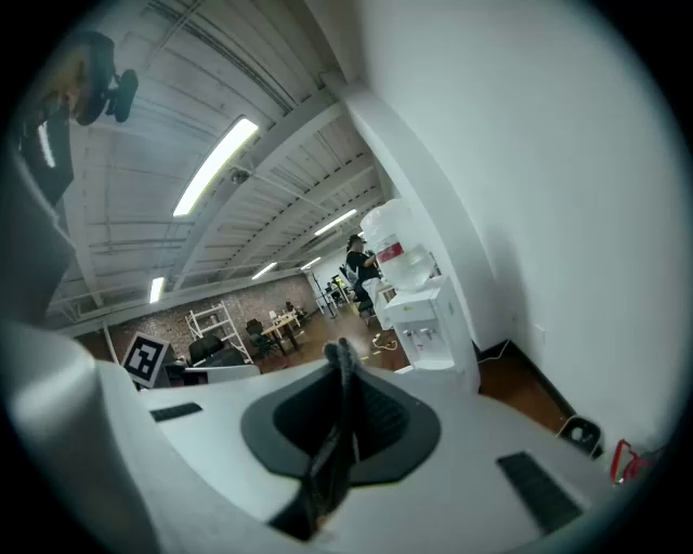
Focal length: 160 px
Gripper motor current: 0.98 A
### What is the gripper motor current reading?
0.98 A

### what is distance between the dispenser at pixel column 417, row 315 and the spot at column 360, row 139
distance from the dispenser at pixel column 417, row 315 to the spot at column 360, row 139 is roughly 279 centimeters

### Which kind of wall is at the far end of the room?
A brick wall

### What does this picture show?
A tilted fisheye view of a large indoor workspace with a white beamed ceiling, a brick wall, desks and chairs, and a person standing near a water cooler.

